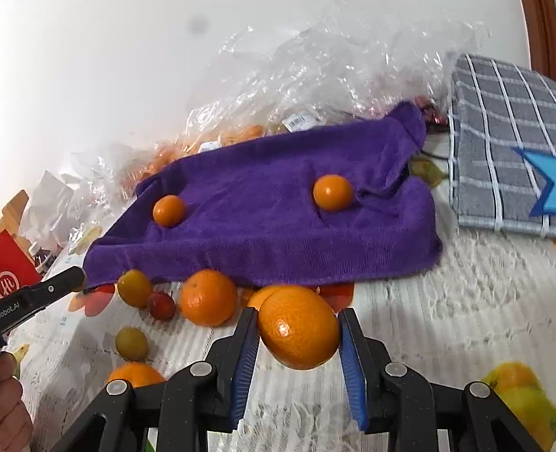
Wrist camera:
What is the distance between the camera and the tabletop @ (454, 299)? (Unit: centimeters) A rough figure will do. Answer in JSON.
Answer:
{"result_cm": 14}
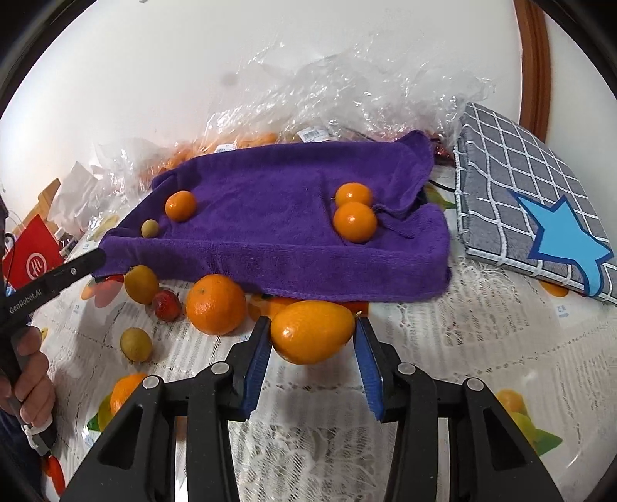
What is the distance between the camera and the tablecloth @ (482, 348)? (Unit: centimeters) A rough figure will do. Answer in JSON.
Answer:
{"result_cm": 12}
